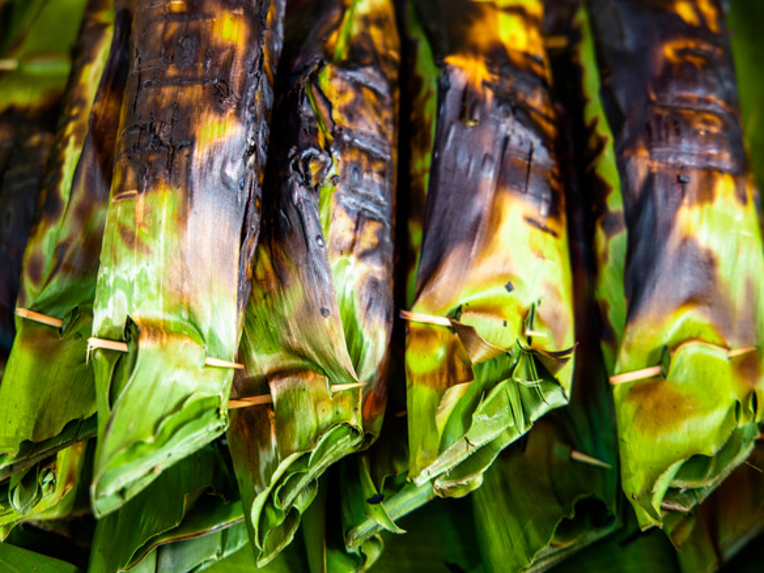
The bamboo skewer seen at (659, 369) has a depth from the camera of 24.8 cm.
